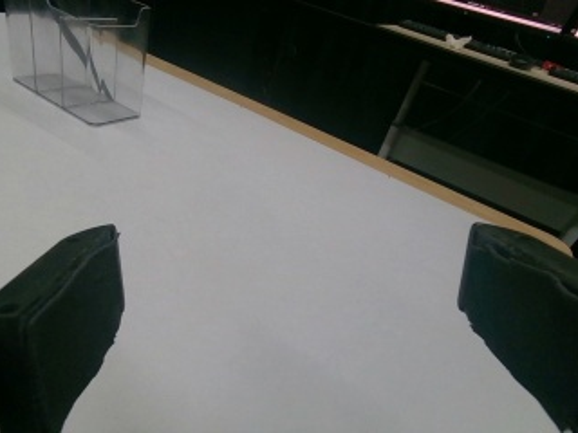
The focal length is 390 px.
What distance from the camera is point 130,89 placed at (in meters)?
0.35

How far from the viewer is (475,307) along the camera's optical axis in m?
0.09

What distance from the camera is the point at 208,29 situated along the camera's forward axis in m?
1.55

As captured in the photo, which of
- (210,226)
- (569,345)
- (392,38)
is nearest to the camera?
(569,345)

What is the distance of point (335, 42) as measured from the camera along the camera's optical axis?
154.4 cm

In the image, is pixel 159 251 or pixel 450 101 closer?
pixel 159 251

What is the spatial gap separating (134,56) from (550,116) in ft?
5.20

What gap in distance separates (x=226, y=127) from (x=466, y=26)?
4.492 feet

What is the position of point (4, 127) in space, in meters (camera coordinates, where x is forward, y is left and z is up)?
(0.294, 0.227, 0.072)

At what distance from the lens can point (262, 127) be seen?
17.88 inches

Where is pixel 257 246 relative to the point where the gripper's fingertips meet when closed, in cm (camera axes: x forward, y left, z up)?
(15.2, 2.1, -1.4)

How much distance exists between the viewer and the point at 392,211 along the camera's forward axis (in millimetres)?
365

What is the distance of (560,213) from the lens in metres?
1.58

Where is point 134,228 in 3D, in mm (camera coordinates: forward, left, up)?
(242, 98, -7)

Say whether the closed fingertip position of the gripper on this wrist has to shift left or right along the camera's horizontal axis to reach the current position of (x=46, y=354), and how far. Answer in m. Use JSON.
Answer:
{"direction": "left", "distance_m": 0.037}

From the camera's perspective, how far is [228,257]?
0.25 m

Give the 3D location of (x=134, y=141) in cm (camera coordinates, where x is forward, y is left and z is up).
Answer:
(33.6, 13.6, 6.6)

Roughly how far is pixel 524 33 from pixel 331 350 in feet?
5.10

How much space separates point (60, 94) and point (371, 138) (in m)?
1.51

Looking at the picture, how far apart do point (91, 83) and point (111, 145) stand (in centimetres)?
5.6

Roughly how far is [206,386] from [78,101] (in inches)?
11.08

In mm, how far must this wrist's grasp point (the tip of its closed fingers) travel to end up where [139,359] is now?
105

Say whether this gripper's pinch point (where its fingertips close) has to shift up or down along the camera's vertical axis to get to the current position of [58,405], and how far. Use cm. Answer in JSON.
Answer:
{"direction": "down", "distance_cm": 2.4}

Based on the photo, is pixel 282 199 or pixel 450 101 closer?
pixel 282 199

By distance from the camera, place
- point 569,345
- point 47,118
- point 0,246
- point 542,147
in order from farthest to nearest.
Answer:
point 542,147 > point 47,118 > point 0,246 > point 569,345

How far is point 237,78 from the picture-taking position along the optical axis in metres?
1.64

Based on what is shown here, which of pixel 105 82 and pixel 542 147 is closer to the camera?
pixel 105 82
